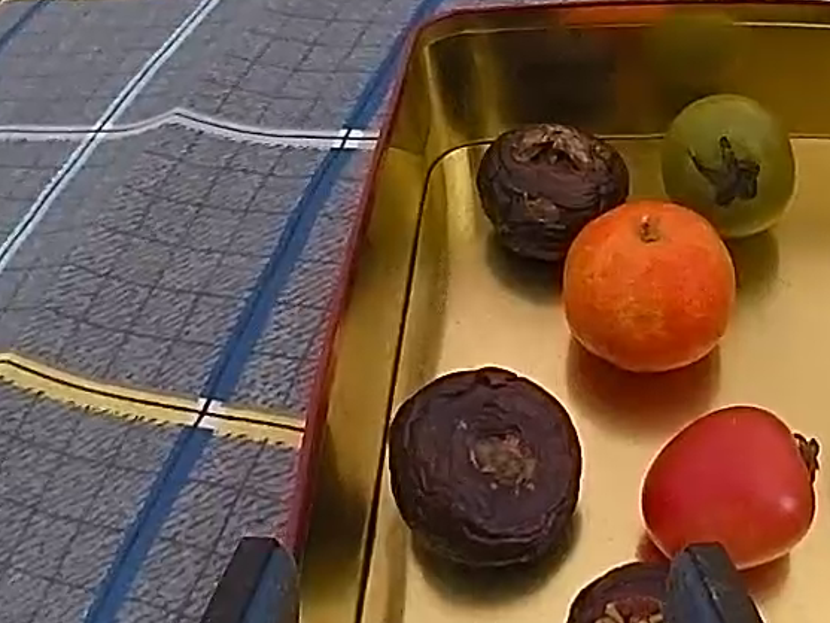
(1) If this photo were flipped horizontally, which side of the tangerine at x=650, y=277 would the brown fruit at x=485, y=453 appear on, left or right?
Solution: right
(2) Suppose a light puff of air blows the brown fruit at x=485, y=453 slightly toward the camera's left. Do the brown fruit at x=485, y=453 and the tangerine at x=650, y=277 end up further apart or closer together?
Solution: further apart
